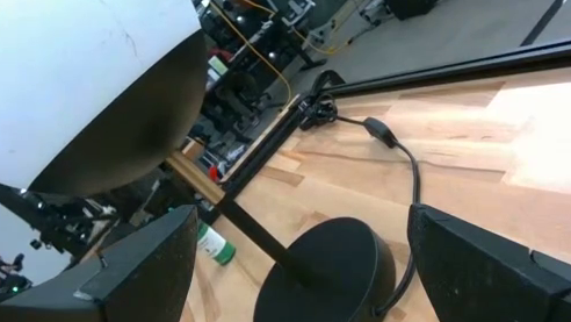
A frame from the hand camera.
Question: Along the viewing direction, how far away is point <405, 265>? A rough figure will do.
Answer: The image puts point <405, 265> at a depth of 325 millimeters.

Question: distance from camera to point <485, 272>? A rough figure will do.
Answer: The z-distance from the camera to point <485, 272> is 77 millimeters.

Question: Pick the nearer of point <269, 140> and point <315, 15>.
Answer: Between point <269, 140> and point <315, 15>, the lens is nearest to point <269, 140>.

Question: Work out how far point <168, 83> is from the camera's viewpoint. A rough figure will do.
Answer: From where the picture was taken, point <168, 83> is about 256 millimeters away.

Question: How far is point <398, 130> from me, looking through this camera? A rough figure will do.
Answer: In this image, the depth of point <398, 130> is roughly 489 millimeters.

